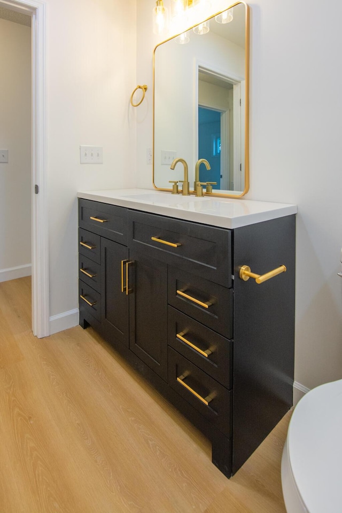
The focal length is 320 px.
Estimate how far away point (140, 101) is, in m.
2.131
